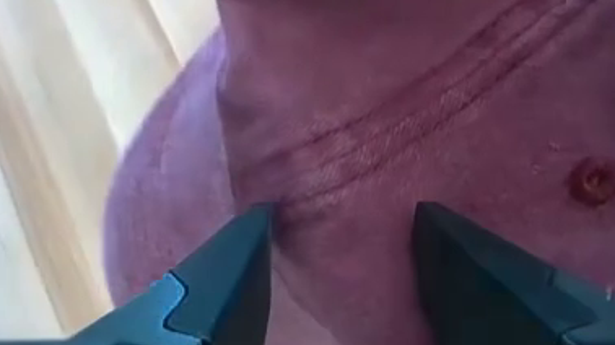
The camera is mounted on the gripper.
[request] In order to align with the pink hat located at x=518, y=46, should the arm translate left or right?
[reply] Right, I think.
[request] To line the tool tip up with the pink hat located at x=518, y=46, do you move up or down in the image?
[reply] It has to go up to point at the pink hat located at x=518, y=46.
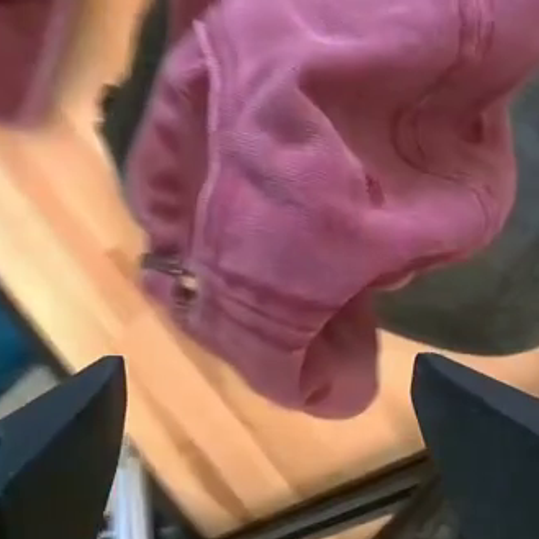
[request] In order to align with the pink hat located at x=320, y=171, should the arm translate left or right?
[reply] Right, I think.
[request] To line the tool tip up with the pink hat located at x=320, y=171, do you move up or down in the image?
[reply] It has to go up to point at the pink hat located at x=320, y=171.
